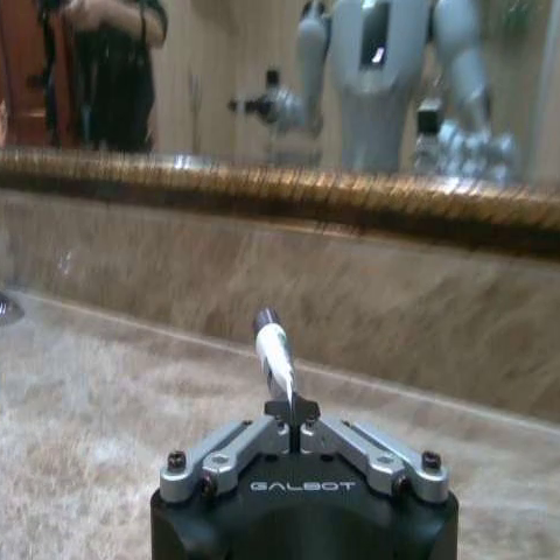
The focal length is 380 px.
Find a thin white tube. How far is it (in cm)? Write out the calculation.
Position in the image: (273, 356)
Endpoints: (259, 360), (290, 352)
Size in the image = √((290 - 259)² + (360 - 352)²) = 32 px
Actual size ≈ 2.2 cm
Distance = focal length × actual size / size in the image = 380 × 2.2 / 32 = 26.1 cm
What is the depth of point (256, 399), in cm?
41.6
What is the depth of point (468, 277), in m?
0.380
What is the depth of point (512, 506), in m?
0.307
